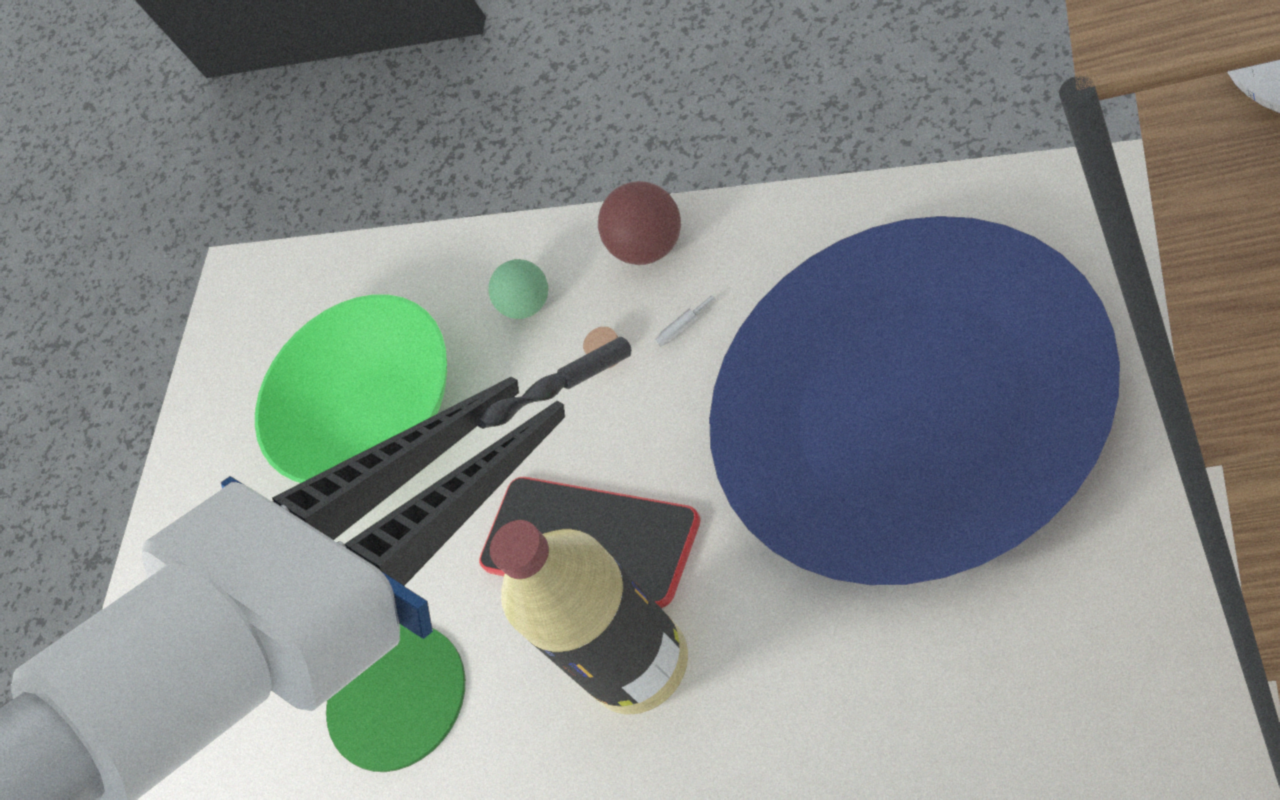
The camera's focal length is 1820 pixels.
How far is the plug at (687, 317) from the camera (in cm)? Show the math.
True span: about 5.0 cm
Opposite edges: (658, 342), (713, 296)
Span in the image = sqrt((713 - 658)^2 + (342 - 296)^2) = 72 px
Distance = focal length * true span / span in the image = 1820 * 5.0 / 72 = 126.4 cm
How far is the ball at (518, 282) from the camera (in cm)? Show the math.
True span: about 4.2 cm
Opposite edges: (518, 259), (518, 318)
Span in the image = 318 - 259 = 59 px
Distance = focal length * true span / span in the image = 1820 * 4.2 / 59 = 129.6 cm
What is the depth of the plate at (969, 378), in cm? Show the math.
True span: about 26.0 cm
Opposite edges: (718, 479), (1110, 322)
Span in the image = sqrt((1110 - 718)^2 + (479 - 322)^2) = 422 px
Distance = focal length * true span / span in the image = 1820 * 26.0 / 422 = 112.1 cm
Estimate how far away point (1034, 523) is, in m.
1.06
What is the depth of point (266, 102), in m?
2.74
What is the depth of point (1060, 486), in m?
1.07
